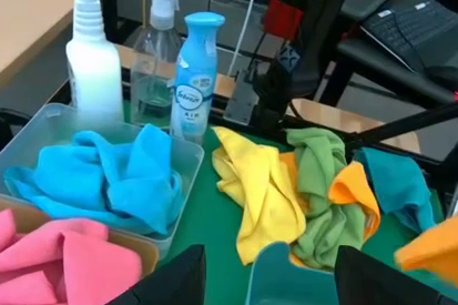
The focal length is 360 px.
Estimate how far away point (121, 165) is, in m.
0.455
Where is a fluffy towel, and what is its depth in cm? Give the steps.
Location: (99, 180)
Edge pixels: (13, 194), (179, 177)
Span in the image = sqrt((179 - 13)**2 + (194 - 177)**2) = 167 px
Physical span ~ 21.3 cm
Depth = focal length * physical span / span in the image = 360 * 21.3 / 167 = 45.9 cm
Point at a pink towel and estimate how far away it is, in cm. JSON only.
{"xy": [3, 280], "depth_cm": 36.8}
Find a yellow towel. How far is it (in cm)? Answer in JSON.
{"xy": [254, 183], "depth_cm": 54.9}
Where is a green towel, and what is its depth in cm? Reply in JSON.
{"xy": [336, 220], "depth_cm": 52.6}
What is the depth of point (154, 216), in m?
0.432
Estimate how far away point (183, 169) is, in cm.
56.8
